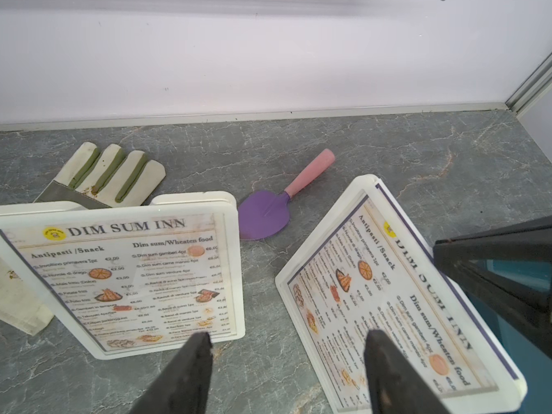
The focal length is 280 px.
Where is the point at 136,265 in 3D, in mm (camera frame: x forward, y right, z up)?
(231, -113, -44)

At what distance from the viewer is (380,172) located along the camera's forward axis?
0.509 m

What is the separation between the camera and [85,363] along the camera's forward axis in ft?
1.092

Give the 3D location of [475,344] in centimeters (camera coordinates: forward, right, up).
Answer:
(17.5, 12.5, -8.0)

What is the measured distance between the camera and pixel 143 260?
0.229 metres

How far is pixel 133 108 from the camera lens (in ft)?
1.657

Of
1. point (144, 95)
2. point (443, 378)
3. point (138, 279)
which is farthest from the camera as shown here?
point (144, 95)

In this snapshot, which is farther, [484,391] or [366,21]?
[366,21]

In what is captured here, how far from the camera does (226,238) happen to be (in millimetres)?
227

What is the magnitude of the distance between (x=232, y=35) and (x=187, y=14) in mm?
71

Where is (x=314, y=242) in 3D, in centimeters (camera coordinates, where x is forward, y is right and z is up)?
(29.3, 4.1, -3.4)

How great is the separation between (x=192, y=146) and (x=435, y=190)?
0.449m

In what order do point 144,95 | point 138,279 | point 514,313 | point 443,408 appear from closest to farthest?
1. point 443,408
2. point 514,313
3. point 138,279
4. point 144,95

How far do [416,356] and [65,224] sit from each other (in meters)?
0.270

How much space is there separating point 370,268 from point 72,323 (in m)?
0.280

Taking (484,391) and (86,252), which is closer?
(484,391)

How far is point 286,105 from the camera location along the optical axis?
557 mm

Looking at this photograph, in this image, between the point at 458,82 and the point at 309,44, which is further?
the point at 458,82

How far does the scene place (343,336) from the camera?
28.6 cm

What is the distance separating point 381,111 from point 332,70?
0.512 feet

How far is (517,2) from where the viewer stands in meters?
0.456

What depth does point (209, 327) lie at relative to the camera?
0.323 meters

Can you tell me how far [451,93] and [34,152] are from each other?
0.826 meters
